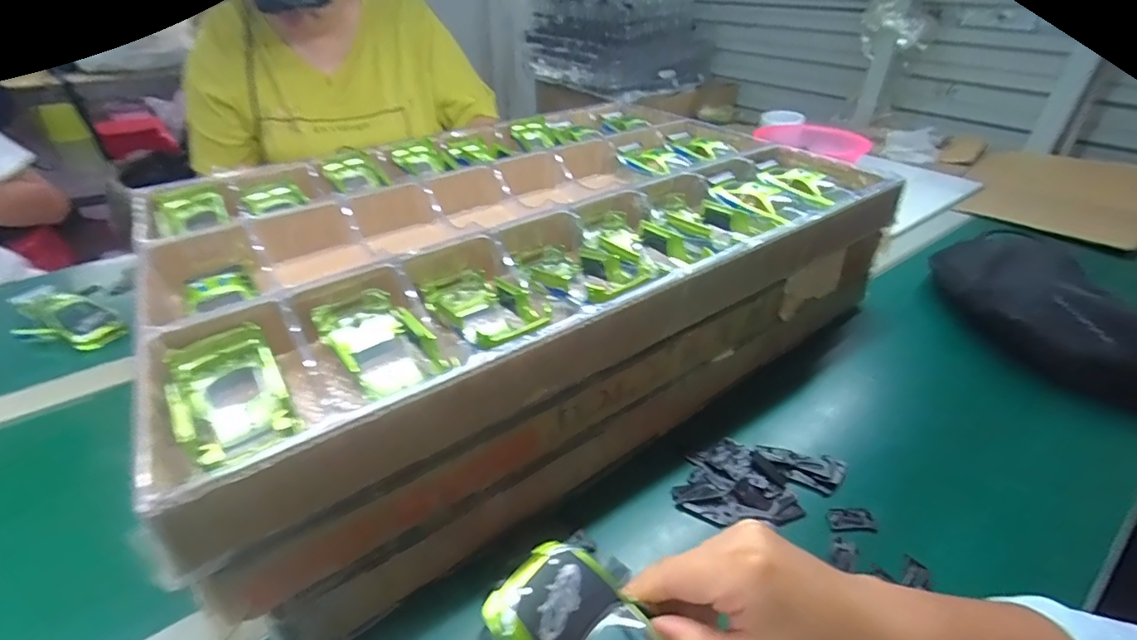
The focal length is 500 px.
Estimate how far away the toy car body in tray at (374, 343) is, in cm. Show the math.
Opposite edges: (311, 310), (455, 364)
Real span ≈ 10.8 cm
Span in the image = √((455 - 311)² + (364 - 310)²) = 154 px
Distance = focal length · real span / span in the image = 500 · 10.8 / 154 = 35.1 cm
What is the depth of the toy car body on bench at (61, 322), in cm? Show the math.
Opposite edges: (9, 302), (129, 327)
Real span ≈ 13.8 cm
Span in the image = √((129 - 9)² + (327 - 302)²) = 123 px
Distance = focal length · real span / span in the image = 500 · 13.8 / 123 = 56.1 cm
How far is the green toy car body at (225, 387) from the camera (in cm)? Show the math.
Opposite edges: (200, 339), (249, 453)
Real span ≈ 7.6 cm
Span in the image = √((249 - 200)² + (453 - 339)²) = 124 px
Distance = focal length · real span / span in the image = 500 · 7.6 / 124 = 30.6 cm
